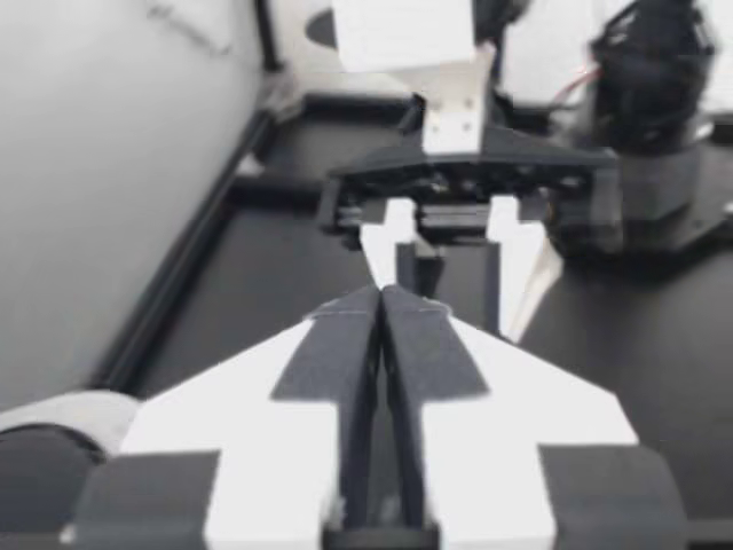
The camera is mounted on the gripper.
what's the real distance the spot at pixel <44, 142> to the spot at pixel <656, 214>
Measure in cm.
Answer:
47.0 cm
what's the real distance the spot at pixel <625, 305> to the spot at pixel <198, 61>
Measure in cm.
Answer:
42.3 cm
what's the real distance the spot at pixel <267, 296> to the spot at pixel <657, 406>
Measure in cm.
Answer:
32.8 cm
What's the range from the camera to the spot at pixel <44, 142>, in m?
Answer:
0.478 m
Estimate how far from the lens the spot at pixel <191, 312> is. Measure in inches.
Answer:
25.2 in
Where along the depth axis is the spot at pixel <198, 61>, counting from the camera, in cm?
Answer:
64.7 cm
